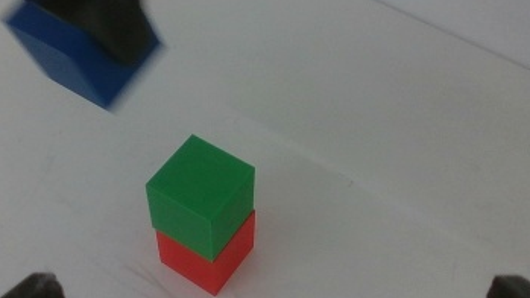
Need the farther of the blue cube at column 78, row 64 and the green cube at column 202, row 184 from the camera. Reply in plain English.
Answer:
That's the green cube.
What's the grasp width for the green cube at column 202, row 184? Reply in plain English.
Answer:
roughly 6.6 cm
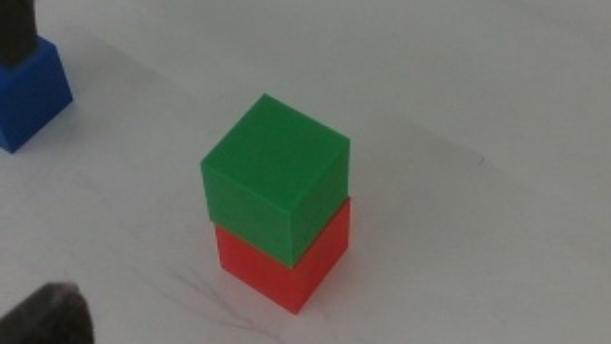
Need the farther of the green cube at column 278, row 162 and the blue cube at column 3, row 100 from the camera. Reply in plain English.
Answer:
That's the blue cube.
